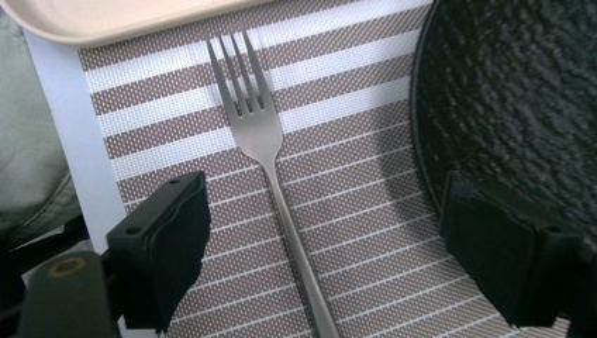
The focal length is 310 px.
Q1. Which object, point 435,83 or point 409,306, has more distance to the camera?
A1. Point 409,306.

Q2. Point to the fork.
A2. 272,165

Q3. What depth does the camera see point 531,96 at? (Unit: centimeters)
A3. 15.8cm.

